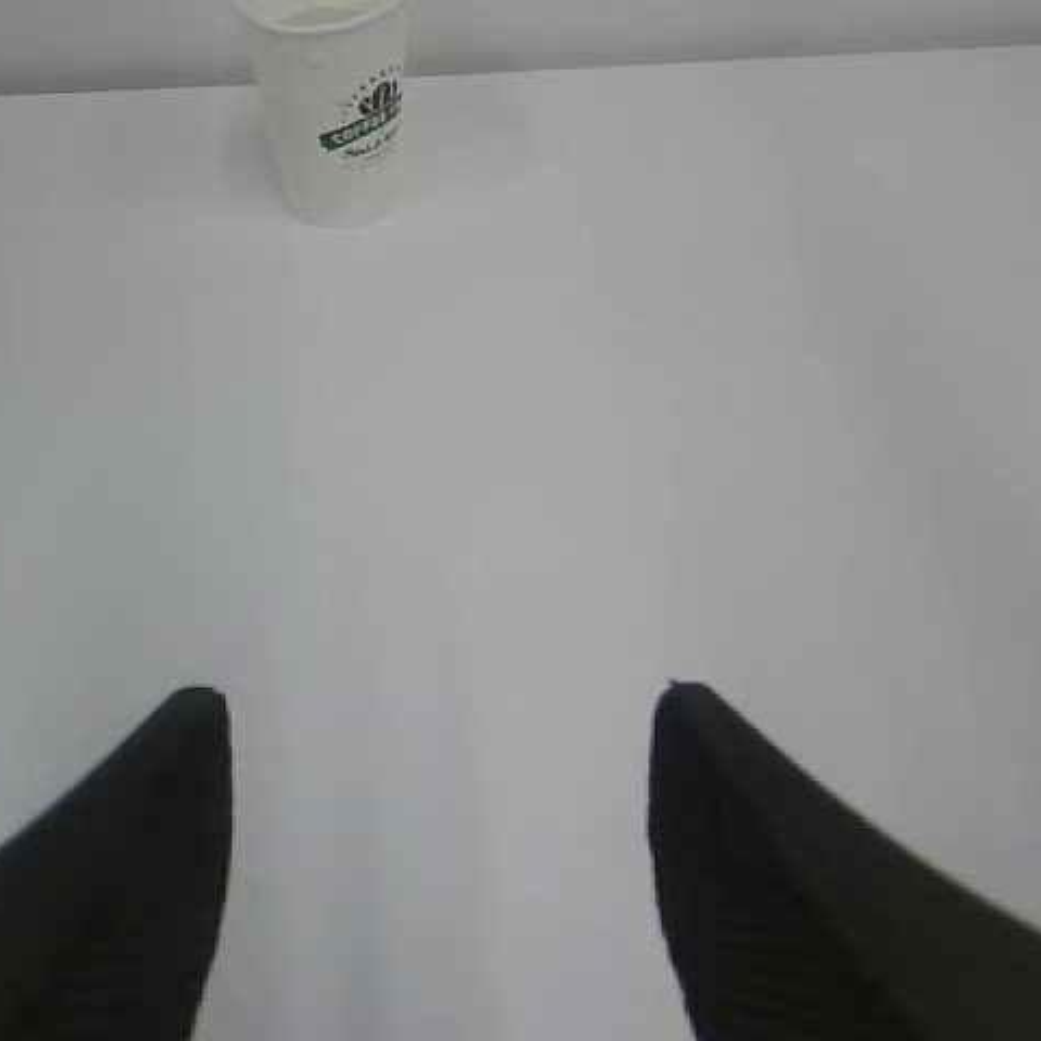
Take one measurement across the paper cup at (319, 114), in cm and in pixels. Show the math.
Actual size ~ 6.7 cm
Endpoints: (263, 114), (404, 114)
Size in the image = 404 - 263 = 141 px
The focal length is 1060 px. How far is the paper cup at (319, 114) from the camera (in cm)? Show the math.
Distance from the camera = focal length * actual size / size in the image = 1060 * 6.7 / 141 = 50.4 cm
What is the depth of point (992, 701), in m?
0.379
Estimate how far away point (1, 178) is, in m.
0.580
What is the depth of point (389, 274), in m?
0.530
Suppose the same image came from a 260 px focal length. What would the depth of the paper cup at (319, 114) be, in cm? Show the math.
Distance from the camera = focal length * actual size / size in the image = 260 * 6.7 / 141 = 12.4 cm
